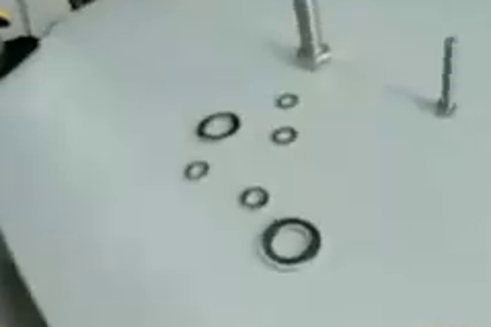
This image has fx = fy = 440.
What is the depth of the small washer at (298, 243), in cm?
25.7
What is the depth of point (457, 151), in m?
0.242
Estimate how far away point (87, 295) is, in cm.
26.4
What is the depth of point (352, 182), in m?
0.259
